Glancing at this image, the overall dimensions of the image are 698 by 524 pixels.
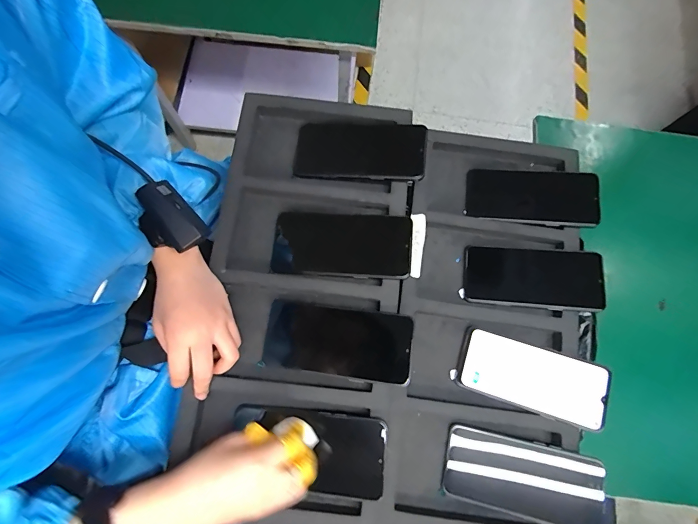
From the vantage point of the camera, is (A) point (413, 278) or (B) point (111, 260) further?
(A) point (413, 278)

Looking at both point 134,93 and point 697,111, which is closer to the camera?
point 134,93

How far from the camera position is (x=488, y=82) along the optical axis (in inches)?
52.43

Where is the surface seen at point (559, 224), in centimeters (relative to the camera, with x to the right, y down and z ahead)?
(27.3, -4.8, 48.1)

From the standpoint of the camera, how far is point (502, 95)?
4.297 feet

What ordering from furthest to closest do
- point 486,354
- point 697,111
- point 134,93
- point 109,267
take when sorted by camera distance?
1. point 697,111
2. point 486,354
3. point 134,93
4. point 109,267

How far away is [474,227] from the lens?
0.489 meters

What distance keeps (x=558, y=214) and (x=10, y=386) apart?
0.558m

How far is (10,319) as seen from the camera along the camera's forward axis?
8.66 inches

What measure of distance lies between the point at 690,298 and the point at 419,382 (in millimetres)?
571

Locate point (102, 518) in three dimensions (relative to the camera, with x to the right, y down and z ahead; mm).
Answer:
(-192, 200, 289)

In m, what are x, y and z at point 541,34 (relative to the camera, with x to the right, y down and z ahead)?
(0.686, -0.808, 1.318)

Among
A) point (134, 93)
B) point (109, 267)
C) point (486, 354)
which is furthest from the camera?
point (486, 354)

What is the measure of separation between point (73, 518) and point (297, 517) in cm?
19.1

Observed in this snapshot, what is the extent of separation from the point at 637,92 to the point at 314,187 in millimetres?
1502

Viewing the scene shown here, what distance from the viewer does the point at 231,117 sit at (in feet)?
3.812

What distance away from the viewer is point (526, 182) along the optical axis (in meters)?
0.503

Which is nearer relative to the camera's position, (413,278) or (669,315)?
(413,278)

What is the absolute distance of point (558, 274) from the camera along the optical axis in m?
0.463

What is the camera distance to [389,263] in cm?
43.4

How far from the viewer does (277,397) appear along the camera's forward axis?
0.404 m

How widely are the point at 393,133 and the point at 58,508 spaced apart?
48.3cm

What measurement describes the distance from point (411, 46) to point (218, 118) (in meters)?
0.699
